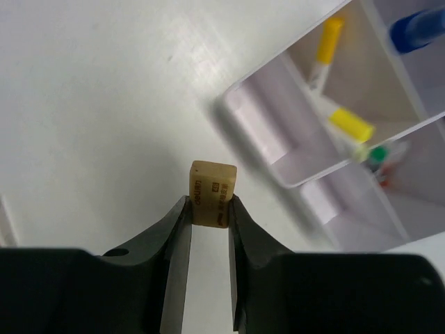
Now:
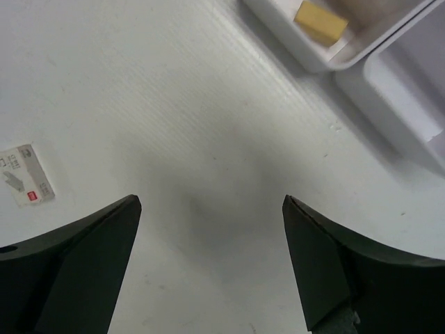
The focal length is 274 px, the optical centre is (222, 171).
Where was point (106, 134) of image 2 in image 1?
[88, 194]
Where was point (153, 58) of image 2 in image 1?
[144, 138]
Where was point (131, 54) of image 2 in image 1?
[125, 133]
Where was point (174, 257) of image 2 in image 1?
hidden
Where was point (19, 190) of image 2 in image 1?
out of view
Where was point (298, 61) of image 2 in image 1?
[254, 158]
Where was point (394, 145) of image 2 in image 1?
[310, 222]
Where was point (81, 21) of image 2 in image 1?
[83, 99]
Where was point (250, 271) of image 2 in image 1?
[200, 312]
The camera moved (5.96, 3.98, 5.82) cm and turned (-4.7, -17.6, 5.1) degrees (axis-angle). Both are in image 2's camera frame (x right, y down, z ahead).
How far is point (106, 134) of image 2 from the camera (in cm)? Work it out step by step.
Match in image 1: (88, 194)
Lens distortion: small
Corrected for the turn = (88, 194) rotated by (4.7, 17.6, -5.1) degrees = (183, 177)
Parallax in x = 183 - 106 = 77 px
Pixels from centre = 183 - 222 = -39 px
Depth = (focal length * move right - pixels from centre * move ahead) / parallax = (274 * 5.96 - (-39) * 5.82) / 77 = (1633.04 - (-226.98)) / 77 = 1860.02 / 77 = 24.2 cm
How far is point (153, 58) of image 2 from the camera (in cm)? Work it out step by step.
Match in image 1: (144, 138)
Lens distortion: small
Corrected for the turn = (144, 138) rotated by (4.7, 17.6, -5.1) degrees = (226, 120)
Parallax in x = 226 - 153 = 73 px
Pixels from centre = 226 - 222 = 4 px
Depth = (focal length * move right - pixels from centre * move ahead) / parallax = (274 * 5.96 - 4 * 5.82) / 73 = (1633.04 - 23.28) / 73 = 1609.76 / 73 = 22.1 cm
